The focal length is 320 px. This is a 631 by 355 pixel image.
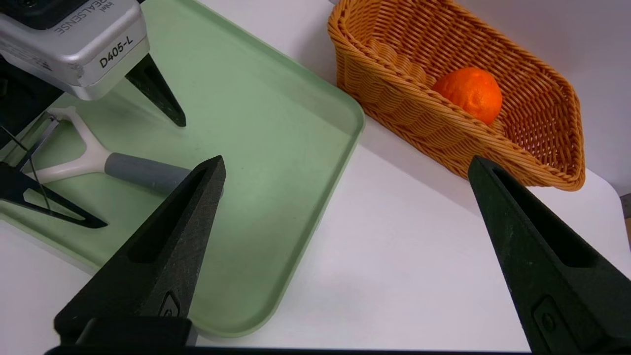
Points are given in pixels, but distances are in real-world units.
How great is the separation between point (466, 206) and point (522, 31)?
9.08 inches

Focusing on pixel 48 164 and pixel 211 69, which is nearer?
pixel 48 164

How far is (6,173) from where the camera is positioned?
0.175 meters

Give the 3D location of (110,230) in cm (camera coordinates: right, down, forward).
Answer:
(-14.7, 3.6, 22.5)

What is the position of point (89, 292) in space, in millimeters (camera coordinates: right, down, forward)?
(-44, 22, 61)

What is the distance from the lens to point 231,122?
30.2cm

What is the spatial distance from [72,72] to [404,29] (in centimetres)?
38.9

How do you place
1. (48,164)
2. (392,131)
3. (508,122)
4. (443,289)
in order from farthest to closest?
(508,122)
(392,131)
(443,289)
(48,164)

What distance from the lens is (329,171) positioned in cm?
31.5

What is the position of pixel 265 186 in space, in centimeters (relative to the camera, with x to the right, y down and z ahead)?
(-4.6, 0.5, 28.3)

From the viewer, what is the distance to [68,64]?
0.125m

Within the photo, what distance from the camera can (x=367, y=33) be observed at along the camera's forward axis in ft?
1.340

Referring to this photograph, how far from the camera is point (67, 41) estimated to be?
12.7cm

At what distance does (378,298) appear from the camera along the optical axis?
272 mm

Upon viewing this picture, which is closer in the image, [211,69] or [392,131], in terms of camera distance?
[211,69]

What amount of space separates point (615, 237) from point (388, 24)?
41.5cm

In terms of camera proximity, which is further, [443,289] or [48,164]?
[443,289]

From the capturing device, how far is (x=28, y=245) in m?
0.207

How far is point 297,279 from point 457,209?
200mm

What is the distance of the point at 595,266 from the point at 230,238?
0.224 m

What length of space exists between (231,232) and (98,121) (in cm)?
14.3

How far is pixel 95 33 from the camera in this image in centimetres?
13.0

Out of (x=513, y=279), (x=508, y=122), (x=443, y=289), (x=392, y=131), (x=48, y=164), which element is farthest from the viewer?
(x=508, y=122)
